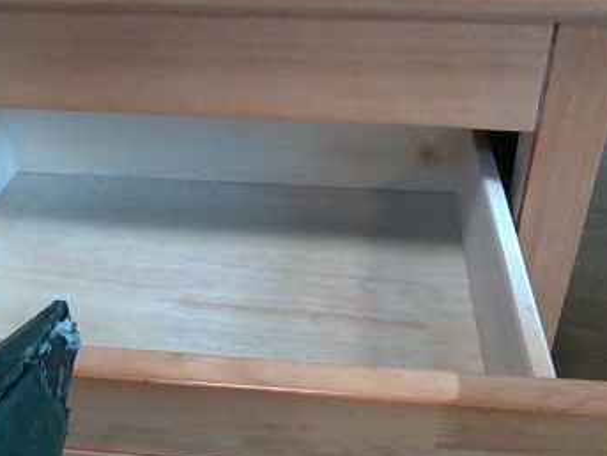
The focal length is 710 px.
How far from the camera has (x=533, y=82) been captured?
0.353m

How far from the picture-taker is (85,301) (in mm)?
425

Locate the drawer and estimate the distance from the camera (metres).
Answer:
(188, 267), 0.453 metres

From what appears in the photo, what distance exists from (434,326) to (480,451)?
6.63 inches

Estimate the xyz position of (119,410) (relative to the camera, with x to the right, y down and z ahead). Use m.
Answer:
(-0.063, 0.063, 0.248)

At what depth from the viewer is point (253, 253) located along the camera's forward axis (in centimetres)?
46.5

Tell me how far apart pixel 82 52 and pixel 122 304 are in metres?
0.152

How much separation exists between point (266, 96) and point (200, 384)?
178 millimetres

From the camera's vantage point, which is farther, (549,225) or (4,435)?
(549,225)

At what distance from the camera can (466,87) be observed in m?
0.357

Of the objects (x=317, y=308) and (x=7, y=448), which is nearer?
(x=7, y=448)

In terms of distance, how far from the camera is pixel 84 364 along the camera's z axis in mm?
241

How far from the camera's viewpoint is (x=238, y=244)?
47.2 cm

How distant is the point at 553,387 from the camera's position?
23.5 cm

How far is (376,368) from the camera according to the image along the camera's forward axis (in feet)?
0.791

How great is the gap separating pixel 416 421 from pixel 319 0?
0.192m

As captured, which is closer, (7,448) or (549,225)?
(7,448)

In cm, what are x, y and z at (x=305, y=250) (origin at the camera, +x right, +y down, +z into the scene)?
(0.1, 1.4, 46.9)
